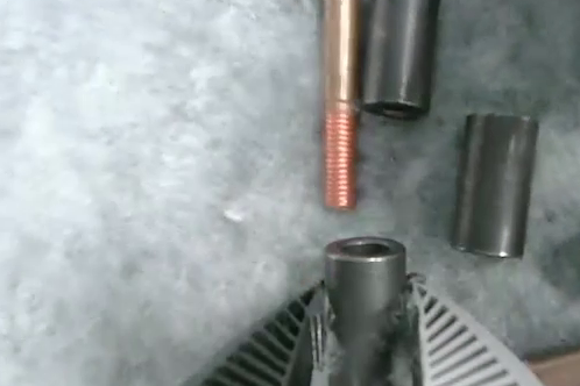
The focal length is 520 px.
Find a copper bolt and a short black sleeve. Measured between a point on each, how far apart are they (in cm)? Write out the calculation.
Copper bolt: pixel (338, 74), depth ≈ 13.9 cm
Short black sleeve: pixel (363, 320), depth ≈ 11.5 cm
Gap in the image plane ≈ 6.1 cm
Depth gap = 13.9 - 11.5 = 2.4 cm
Straight-line distance = √(gap in the image plane² + depth gap²) = √(6.1² + 2.4²) = 6.6 cm
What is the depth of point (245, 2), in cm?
15.4
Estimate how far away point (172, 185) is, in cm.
16.1
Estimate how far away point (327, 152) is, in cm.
14.3
